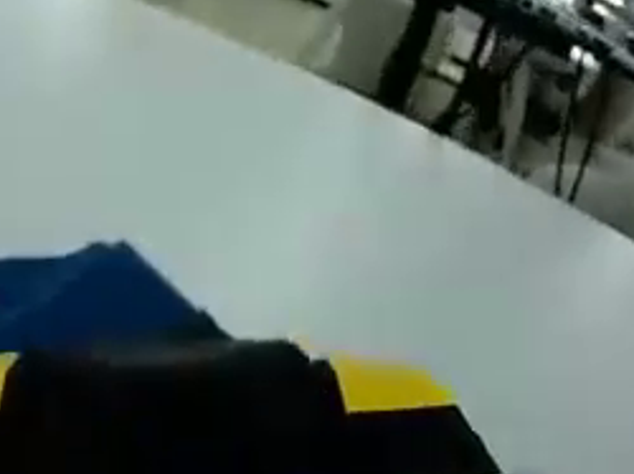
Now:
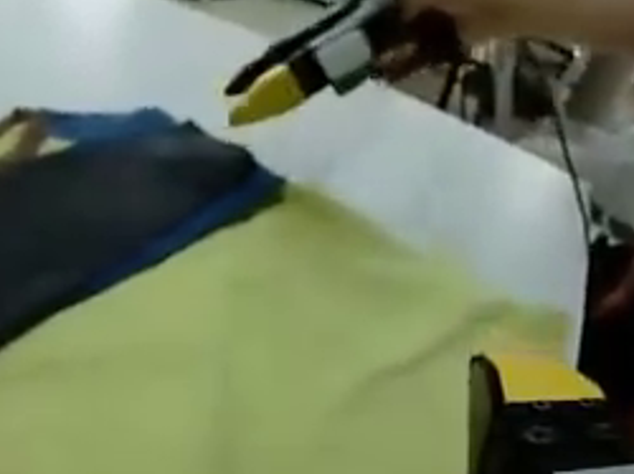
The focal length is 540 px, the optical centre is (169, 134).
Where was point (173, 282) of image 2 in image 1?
out of view
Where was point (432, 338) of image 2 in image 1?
out of view
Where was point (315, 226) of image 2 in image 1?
out of view
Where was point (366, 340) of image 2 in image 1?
out of view
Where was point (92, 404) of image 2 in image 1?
out of view
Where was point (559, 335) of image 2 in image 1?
out of view
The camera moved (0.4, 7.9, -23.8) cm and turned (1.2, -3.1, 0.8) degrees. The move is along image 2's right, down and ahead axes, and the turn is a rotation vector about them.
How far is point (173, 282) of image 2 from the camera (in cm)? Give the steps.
Match in image 1: out of view, so can't triangulate
Estimated depth ≈ 28.8 cm
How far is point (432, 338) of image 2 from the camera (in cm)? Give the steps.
Match in image 1: out of view, so can't triangulate
Estimated depth ≈ 26.8 cm
